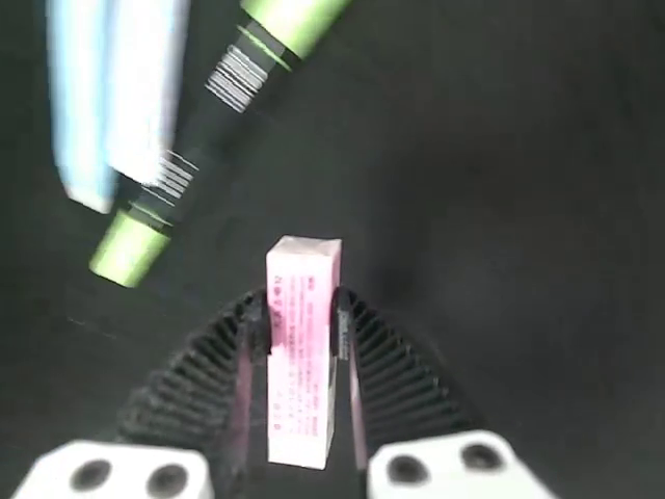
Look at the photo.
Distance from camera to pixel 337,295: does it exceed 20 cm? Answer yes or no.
No.
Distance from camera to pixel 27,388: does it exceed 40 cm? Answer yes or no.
No.
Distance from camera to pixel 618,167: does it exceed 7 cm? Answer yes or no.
Yes.
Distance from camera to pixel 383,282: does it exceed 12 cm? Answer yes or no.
Yes.
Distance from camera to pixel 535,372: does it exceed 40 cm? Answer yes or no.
No.
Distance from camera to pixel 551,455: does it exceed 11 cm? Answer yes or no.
Yes.
